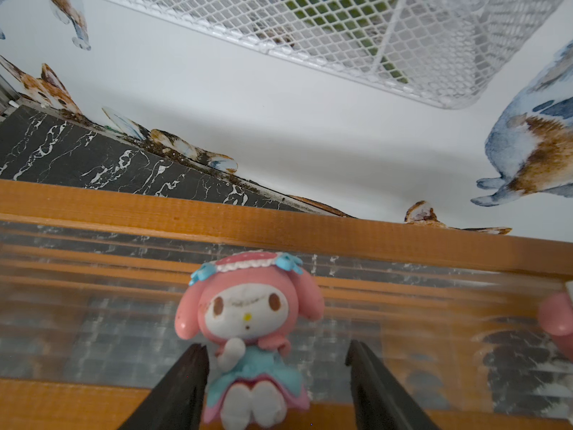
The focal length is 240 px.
What is the direct line distance between the shelves at column 280, row 227 and point column 562, row 54? A rough figure will do. -> 277 millimeters
What is the depth value of the shelves at column 280, row 227? A rough figure will do. -> 135 millimeters
Give the depth of the pink-and-white doll at column 248, row 320 relative to the camera. A rough figure will do. -> 82 millimeters
State how much farther from the camera point column 73, row 96 is than point column 348, row 263. A rough figure will do. -> 339 millimeters
Give me the depth of point column 26, row 143. A rough figure will do. -> 462 millimeters
Which is farther out, point column 1, row 258 or point column 175, row 130? -> point column 175, row 130
what depth is point column 468, row 146 at
A rough figure will do. -> 301 millimeters
